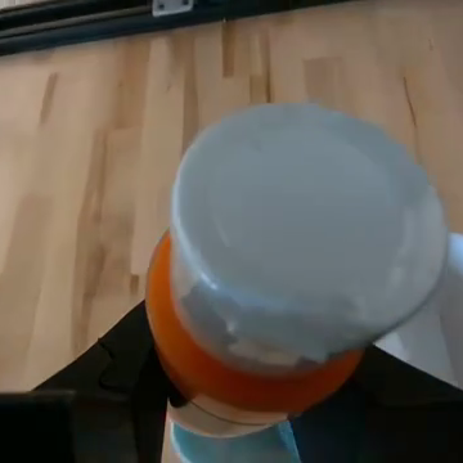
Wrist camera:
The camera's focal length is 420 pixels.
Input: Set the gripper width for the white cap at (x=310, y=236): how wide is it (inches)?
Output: 1.4 inches.
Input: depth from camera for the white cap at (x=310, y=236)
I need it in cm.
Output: 5.2 centimeters.
